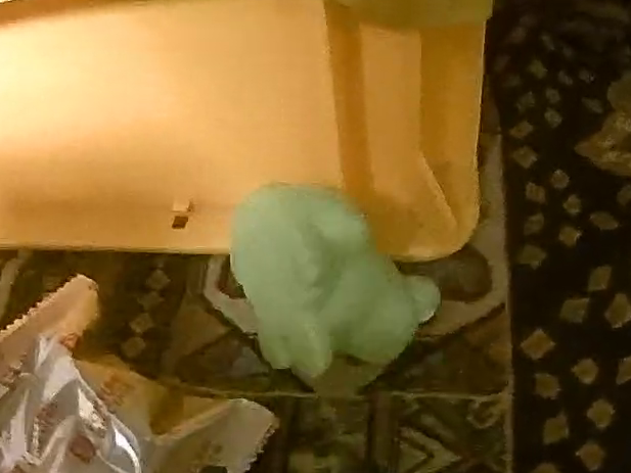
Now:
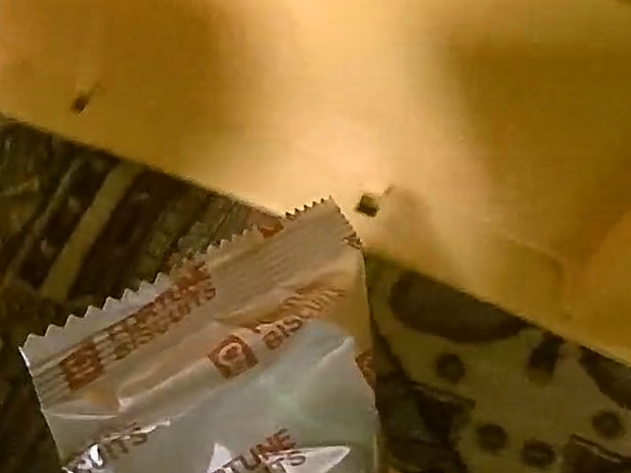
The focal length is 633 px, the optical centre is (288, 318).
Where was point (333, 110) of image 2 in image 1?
[128, 159]
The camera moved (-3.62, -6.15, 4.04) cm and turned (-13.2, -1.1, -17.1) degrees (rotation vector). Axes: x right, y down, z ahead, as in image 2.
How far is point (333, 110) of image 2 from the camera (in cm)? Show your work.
Match in image 1: (128, 159)
Lens distortion: too large to triangulate
Estimated depth ≈ 14.5 cm
